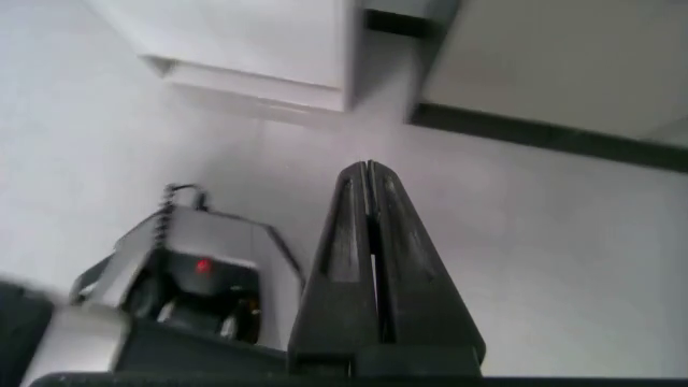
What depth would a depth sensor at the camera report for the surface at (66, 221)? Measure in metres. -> 1.037
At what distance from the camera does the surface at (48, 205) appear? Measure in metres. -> 1.039
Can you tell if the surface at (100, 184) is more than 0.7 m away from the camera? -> yep
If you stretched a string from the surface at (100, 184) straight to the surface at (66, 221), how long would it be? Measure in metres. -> 0.147
